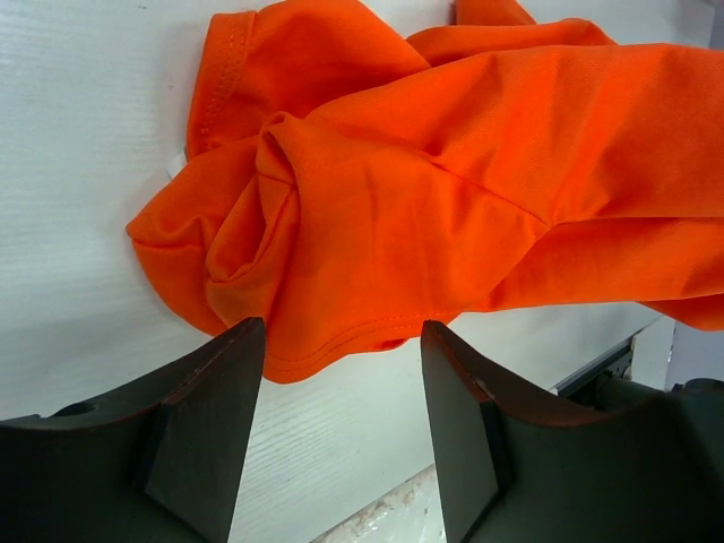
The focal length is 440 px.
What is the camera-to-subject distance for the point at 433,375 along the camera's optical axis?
124 mm

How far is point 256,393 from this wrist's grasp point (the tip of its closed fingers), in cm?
3.4

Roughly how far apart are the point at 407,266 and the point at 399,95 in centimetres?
7.1

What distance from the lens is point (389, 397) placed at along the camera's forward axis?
0.278 m

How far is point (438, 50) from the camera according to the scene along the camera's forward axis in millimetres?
200

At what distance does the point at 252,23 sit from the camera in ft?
0.500

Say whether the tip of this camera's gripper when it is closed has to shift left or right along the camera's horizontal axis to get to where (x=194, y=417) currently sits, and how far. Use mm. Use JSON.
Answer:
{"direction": "left", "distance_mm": 27}

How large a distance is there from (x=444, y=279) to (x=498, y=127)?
0.071m

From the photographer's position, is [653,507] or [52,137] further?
[52,137]

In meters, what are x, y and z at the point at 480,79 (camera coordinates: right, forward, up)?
(0.054, 0.193, 0.087)

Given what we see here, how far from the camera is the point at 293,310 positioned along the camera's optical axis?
0.528 feet

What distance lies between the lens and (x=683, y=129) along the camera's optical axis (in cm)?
20.6

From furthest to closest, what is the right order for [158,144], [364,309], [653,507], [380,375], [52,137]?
1. [380,375]
2. [364,309]
3. [158,144]
4. [52,137]
5. [653,507]

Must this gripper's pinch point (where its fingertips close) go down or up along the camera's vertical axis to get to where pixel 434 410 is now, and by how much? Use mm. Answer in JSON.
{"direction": "down", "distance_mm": 20}

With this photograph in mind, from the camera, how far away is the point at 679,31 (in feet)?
1.621

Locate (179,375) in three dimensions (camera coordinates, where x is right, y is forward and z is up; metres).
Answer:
(-0.038, 0.094, -0.021)

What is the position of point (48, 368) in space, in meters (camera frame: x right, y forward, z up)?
(-0.108, 0.153, -0.031)

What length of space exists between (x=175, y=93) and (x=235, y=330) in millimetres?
96

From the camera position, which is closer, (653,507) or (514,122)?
(653,507)

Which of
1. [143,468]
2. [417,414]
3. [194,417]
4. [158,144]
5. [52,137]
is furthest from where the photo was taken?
[417,414]

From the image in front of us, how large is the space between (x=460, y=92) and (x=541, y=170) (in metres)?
0.053

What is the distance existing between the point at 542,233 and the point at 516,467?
0.599 feet

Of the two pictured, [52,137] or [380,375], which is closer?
[52,137]

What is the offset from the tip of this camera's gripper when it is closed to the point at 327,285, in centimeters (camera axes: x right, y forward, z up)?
(-0.6, 1.3, 1.4)

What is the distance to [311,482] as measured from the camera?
0.810 feet

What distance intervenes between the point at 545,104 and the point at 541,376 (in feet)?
0.947

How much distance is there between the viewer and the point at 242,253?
15.3cm
